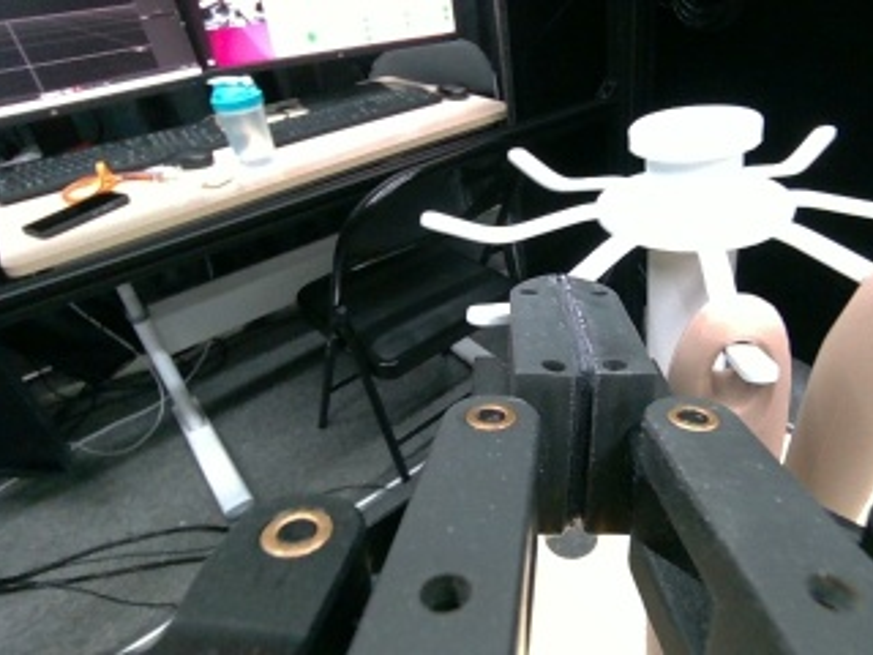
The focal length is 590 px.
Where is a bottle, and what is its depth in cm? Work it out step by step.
Location: (238, 102)
Edges: (219, 125), (262, 115)
Span in the image = √((262 − 219)² + (125 − 115)²) = 44 px
Physical span ≈ 8.0 cm
Distance = focal length × physical span ÷ span in the image = 590 × 8.0 ÷ 44 = 107.3 cm
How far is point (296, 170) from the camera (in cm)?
114.7
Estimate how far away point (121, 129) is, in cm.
131.6
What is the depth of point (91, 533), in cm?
137.5
